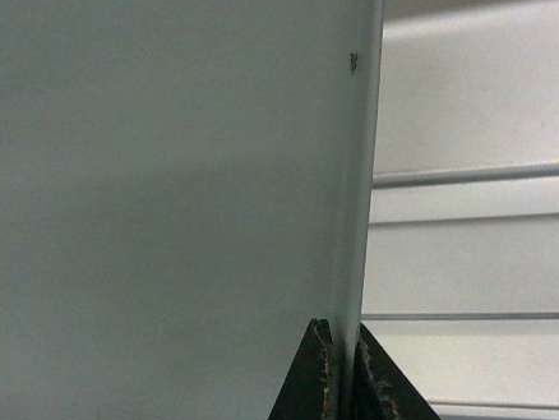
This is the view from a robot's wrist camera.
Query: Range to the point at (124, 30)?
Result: Measured from the camera, the point at (124, 30) is 0.177 m away.
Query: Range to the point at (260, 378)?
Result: Measured from the camera, the point at (260, 378) is 0.108 m away.
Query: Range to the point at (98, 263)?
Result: Measured from the camera, the point at (98, 263) is 0.138 m away.
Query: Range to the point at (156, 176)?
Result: Measured from the camera, the point at (156, 176) is 0.144 m away.
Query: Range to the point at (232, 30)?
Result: Measured from the camera, the point at (232, 30) is 0.159 m away.
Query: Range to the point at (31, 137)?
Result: Measured from the camera, the point at (31, 137) is 0.170 m away.
